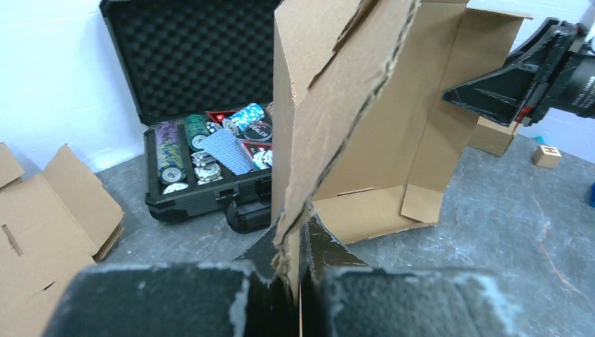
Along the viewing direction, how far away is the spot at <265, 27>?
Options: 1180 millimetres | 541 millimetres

541 millimetres

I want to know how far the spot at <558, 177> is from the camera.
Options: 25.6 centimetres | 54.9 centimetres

54.9 centimetres

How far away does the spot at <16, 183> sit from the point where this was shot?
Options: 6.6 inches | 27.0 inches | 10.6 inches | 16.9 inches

16.9 inches

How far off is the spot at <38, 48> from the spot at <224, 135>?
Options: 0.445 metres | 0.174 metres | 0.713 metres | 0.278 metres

0.278 metres

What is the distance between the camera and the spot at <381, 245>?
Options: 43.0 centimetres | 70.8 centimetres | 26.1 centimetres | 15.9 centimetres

43.0 centimetres

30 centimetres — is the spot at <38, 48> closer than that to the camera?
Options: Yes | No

No

